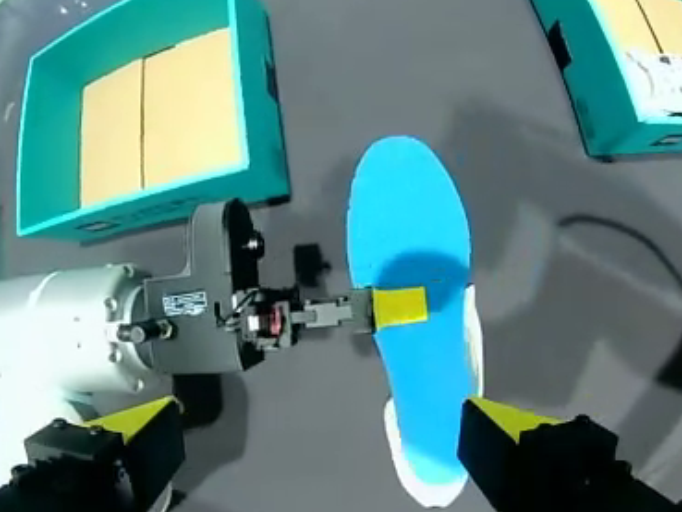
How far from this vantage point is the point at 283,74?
1.635 feet

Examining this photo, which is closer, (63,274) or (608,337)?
(63,274)

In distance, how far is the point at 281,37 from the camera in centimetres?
50.0

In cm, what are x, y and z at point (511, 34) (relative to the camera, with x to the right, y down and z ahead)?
(24.1, -31.0, 44.9)

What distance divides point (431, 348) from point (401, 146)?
14.8cm

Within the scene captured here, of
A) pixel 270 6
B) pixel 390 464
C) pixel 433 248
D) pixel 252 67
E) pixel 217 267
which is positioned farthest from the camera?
pixel 270 6

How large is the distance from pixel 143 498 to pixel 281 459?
47.5cm

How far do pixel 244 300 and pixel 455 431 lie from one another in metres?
0.168

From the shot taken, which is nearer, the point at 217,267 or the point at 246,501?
the point at 217,267

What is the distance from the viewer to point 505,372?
0.444 metres

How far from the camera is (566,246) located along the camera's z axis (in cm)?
43.6

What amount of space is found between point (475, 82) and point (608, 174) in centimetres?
21.7

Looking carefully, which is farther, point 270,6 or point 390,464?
point 270,6

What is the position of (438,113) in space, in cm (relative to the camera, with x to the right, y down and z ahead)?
(12.5, -18.0, 46.5)

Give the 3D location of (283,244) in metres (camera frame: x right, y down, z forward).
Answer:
(-0.072, -0.014, 0.493)

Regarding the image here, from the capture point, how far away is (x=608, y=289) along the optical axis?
0.424 metres

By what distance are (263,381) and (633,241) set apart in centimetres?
53.4

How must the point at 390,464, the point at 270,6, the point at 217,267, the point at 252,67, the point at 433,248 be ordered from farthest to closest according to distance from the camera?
1. the point at 270,6
2. the point at 390,464
3. the point at 252,67
4. the point at 433,248
5. the point at 217,267

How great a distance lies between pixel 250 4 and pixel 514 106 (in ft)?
1.199

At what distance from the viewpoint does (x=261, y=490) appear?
1.611ft

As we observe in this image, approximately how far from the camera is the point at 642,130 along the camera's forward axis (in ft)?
1.052

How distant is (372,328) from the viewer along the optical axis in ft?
0.753

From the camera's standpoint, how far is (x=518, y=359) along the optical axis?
0.442 metres
